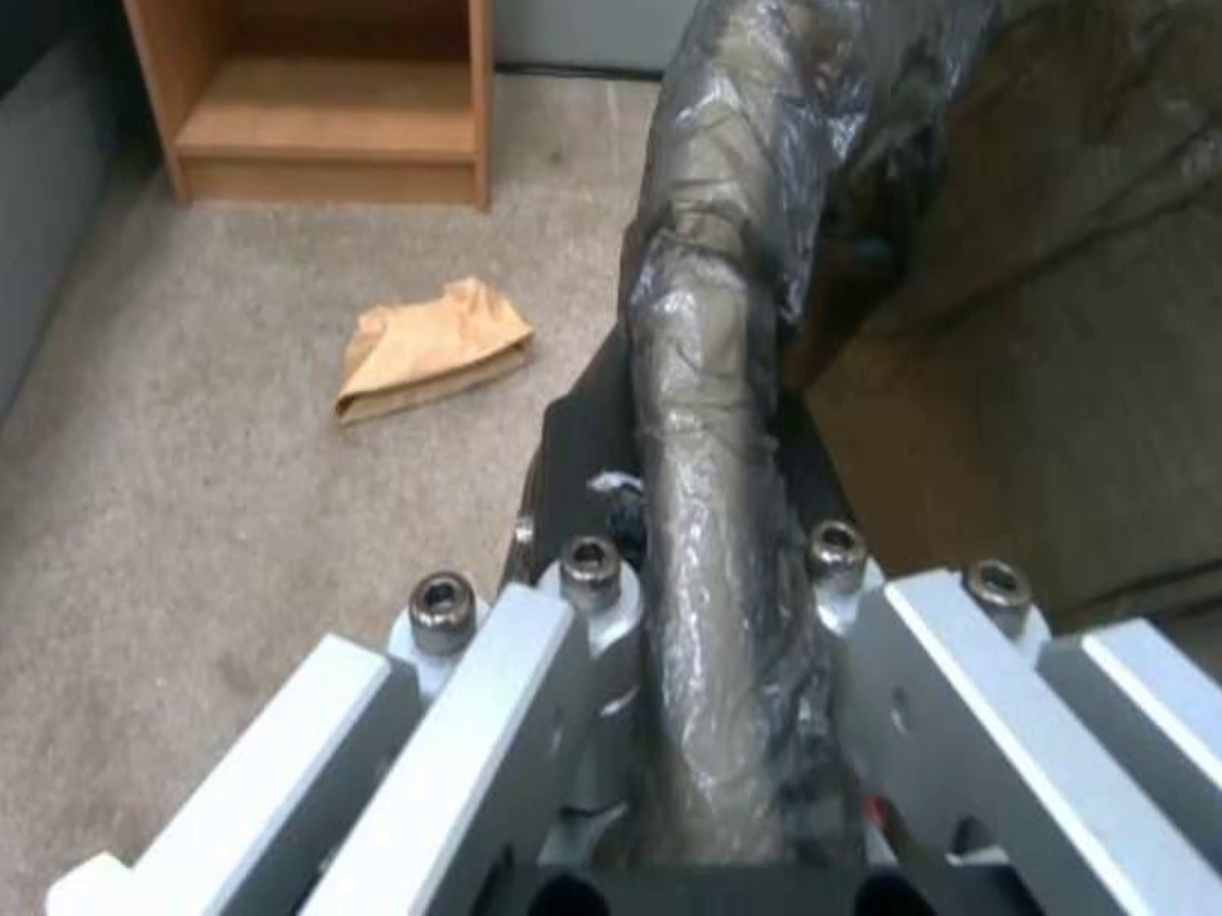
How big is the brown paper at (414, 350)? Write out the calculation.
True size: about 17.8 cm
Opposite edges: (343, 374), (520, 316)
Apparent size = sqrt((520 - 343)^2 + (374 - 316)^2) = 186 px
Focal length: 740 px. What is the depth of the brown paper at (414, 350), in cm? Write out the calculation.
Distance = focal length * true size / apparent size = 740 * 17.8 / 186 = 70.8 cm
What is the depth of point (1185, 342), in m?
0.182
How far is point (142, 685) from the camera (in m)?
0.555
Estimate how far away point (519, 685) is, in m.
0.083
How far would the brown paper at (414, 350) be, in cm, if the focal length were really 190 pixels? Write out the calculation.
Distance = focal length * true size / apparent size = 190 * 17.8 / 186 = 18.2 cm
